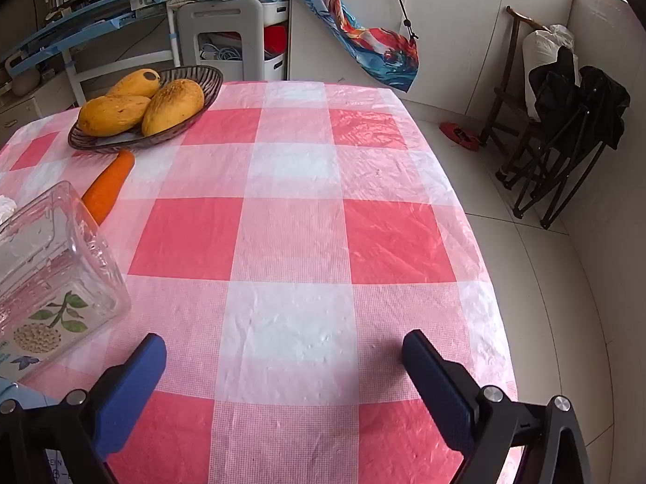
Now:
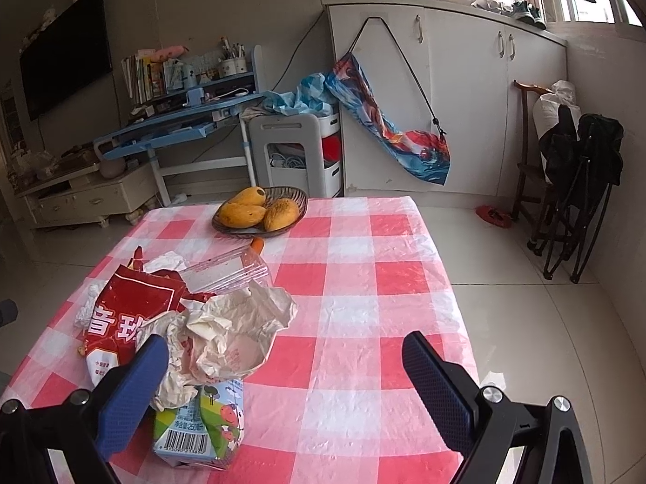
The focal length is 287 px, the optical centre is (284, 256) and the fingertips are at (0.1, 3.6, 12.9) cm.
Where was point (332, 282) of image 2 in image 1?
[252, 245]
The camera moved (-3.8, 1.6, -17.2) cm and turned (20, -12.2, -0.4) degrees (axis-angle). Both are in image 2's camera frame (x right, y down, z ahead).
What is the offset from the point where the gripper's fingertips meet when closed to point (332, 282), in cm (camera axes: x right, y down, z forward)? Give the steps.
Match in image 1: (252, 245)
Lens distortion: small
Without the rotation = (252, 245) rotated by (-20, 12.2, 0.4) degrees = (314, 349)
Shift in y = 349 − 282 = 67 px
Pixels from centre = 349 − 256 = 93 px
Depth = (focal length × move down − pixels from centre × move ahead) ÷ shift = (287 × 1.6 − 93 × (-17.2)) ÷ 67 = (459.2 − (-1599.6)) ÷ 67 = 2058.8 ÷ 67 = 30.7 cm
Right of the camera = (x − centre x) × depth ÷ focal length = (332 − 284) × 30.7 ÷ 287 = 5.1 cm
Down from the camera = (y − centre y) × depth ÷ focal length = (282 − 256) × 30.7 ÷ 287 = 2.8 cm
From the fingertips = (right, down, depth) − fingertips = (5.1, 2.8, 30.7) − (0.1, 3.6, 12.9) = (5.0, -0.8, 17.8) cm
Between the fingers? no
